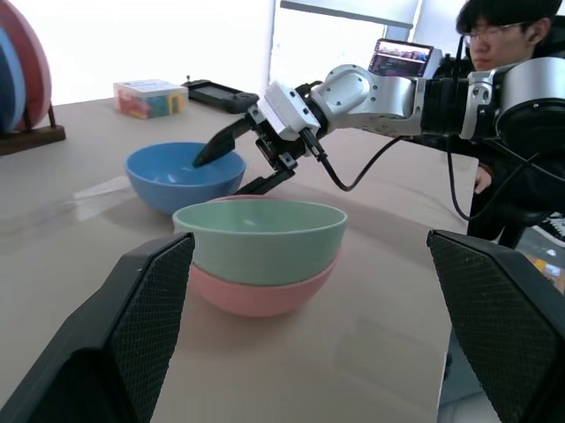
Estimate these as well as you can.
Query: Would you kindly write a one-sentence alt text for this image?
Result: A robot arm reaches toward colourful bowls on a pale table while a person sits in the background.
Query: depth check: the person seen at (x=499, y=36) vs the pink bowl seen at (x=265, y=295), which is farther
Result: person
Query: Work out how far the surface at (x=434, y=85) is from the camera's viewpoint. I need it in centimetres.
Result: 36.3
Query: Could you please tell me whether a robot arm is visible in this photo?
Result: Yes, it is.
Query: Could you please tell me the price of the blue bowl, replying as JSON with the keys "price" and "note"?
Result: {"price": null, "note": "The price can't be told from the photo."}
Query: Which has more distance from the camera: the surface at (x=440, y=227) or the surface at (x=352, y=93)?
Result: surface at (x=440, y=227)
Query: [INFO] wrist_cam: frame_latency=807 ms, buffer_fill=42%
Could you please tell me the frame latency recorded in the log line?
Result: 807 ms
